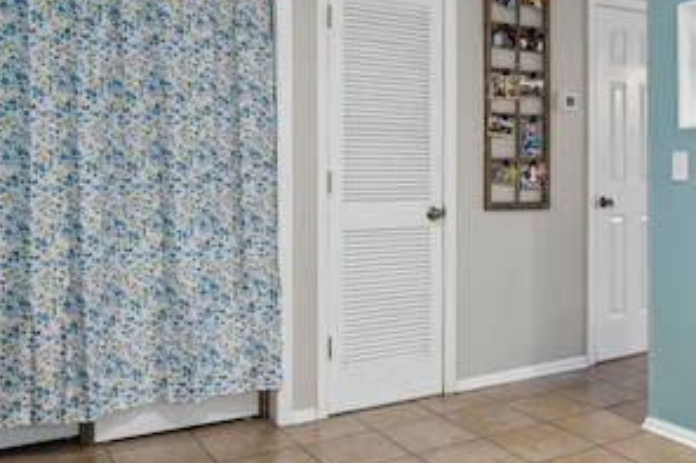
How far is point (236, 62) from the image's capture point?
11.4 ft

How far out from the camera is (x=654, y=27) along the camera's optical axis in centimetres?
313

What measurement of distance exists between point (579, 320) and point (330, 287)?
5.19 feet

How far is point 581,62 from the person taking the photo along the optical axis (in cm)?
423

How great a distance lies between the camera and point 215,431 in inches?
142

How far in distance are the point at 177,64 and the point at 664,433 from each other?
262cm

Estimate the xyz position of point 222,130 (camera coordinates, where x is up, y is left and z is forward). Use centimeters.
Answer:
(45, 54, 347)

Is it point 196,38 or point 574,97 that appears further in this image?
point 574,97

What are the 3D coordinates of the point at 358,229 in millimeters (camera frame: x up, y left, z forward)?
(18, -63, 3741)

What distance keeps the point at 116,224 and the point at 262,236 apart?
607 millimetres

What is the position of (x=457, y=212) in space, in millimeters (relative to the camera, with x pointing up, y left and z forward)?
(101, -574, 3938)

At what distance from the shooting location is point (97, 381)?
335 cm

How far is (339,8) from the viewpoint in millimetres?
3602

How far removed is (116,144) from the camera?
3320 mm

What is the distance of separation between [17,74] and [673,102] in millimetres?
2660

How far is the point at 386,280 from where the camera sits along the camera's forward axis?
382cm

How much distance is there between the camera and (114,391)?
3.39m

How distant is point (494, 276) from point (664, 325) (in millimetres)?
1069

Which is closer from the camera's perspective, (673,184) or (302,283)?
(673,184)

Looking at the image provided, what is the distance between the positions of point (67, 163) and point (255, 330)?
1.06m
